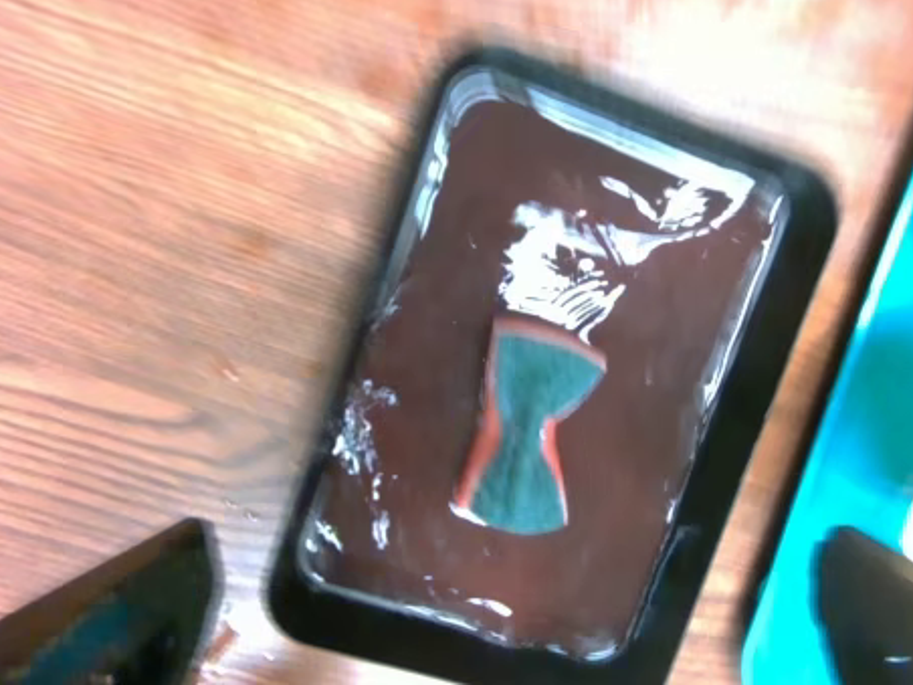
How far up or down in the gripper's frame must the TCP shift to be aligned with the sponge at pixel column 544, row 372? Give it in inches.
Down by 3.5 in.
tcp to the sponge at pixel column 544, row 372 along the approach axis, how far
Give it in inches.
~8.1 in.
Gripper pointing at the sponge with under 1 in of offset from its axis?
No.
